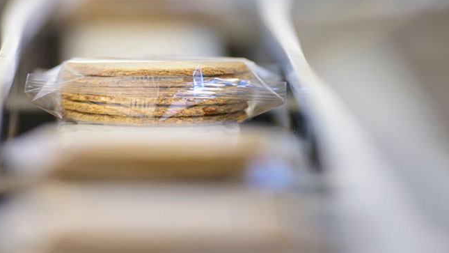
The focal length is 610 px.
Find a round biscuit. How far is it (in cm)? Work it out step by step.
Position in the image: (153, 109)
Edge pixels: (62, 105), (243, 109)
Apparent size = √((243 − 62)² + (109 − 105)²) = 181 px
Real size ≈ 6.9 cm
Depth = focal length × real size ÷ apparent size = 610 × 6.9 ÷ 181 = 23.3 cm
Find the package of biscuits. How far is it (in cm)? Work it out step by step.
Position in the image: (155, 90)
Edge pixels: (26, 92), (284, 90)
Apparent size = √((284 − 26)² + (92 − 90)²) = 258 px
Real size ≈ 9.8 cm
Depth = focal length × real size ÷ apparent size = 610 × 9.8 ÷ 258 = 23.2 cm
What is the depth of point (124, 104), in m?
0.23
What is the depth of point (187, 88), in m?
0.23
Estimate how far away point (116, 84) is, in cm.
22.4
